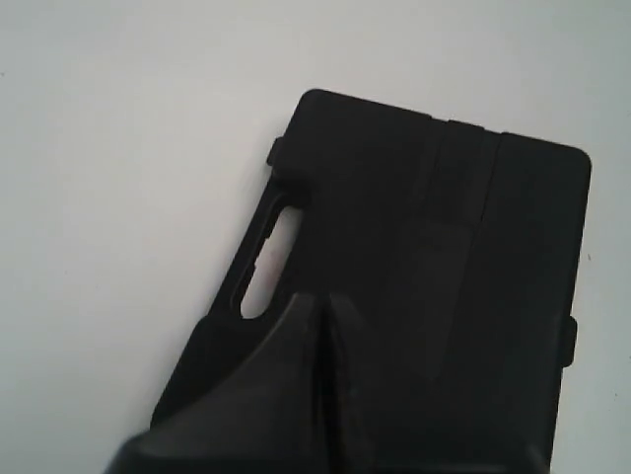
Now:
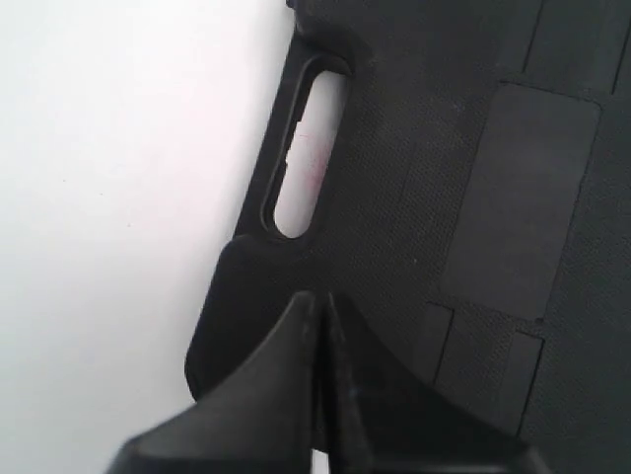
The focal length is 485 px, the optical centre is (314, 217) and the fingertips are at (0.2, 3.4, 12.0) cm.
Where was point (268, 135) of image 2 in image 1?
[243, 241]
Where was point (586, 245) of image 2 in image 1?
[467, 325]
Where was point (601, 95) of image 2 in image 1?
[474, 223]
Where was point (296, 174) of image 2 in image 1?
[260, 278]
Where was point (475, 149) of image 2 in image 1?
[390, 255]
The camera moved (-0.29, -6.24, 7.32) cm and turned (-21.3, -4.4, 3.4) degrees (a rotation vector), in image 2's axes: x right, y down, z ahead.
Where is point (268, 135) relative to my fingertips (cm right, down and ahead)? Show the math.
Same point in image 1: (243, 241)
Lens distortion: small
Without the rotation = (243, 241) rotated by (21.3, 4.4, -3.4) degrees = (274, 59)
Parallax in y = 59 - 135 = -76 px
Pixels from centre = 59 - 217 = -158 px
Depth = (focal length * move down - pixels from centre * move ahead) / parallax = (485 * (-6.24) - (-158) * 7.32) / (-76) = (-3026.4 - (-1156.56)) / (-76) = -1869.84 / (-76) = 24.6 cm
Right of the camera = (x - centre x) * depth / focal length = (268 - 314) * 24.6 / 485 = -2.3 cm
Down from the camera = (y - centre y) * depth / focal length = (135 - 217) * 24.6 / 485 = -4.2 cm
Offset = (right, down, depth) - fingertips = (-2.3, -4.2, 24.6) - (0.2, 3.4, 12.0) = (-2.5, -7.6, 12.6) cm
Between the fingers? no
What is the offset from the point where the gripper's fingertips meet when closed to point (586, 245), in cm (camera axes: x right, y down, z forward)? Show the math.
Same point in image 1: (467, 325)
Lens distortion: small
Without the rotation = (467, 325) rotated by (21.3, 4.4, -3.4) degrees = (509, 132)
Parallax in y = 132 - 245 = -113 px
Pixels from centre = 132 - 217 = -85 px
Depth = (focal length * move down - pixels from centre * move ahead) / parallax = (485 * (-6.24) - (-85) * 7.32) / (-113) = (-3026.4 - (-622.2)) / (-113) = -2404.2 / (-113) = 21.3 cm
Right of the camera = (x - centre x) * depth / focal length = (586 - 314) * 21.3 / 485 = 11.9 cm
Down from the camera = (y - centre y) * depth / focal length = (245 - 217) * 21.3 / 485 = 1.2 cm
Offset = (right, down, depth) - fingertips = (11.9, 1.2, 21.3) - (0.2, 3.4, 12.0) = (11.7, -2.2, 9.3) cm
Between the fingers? no
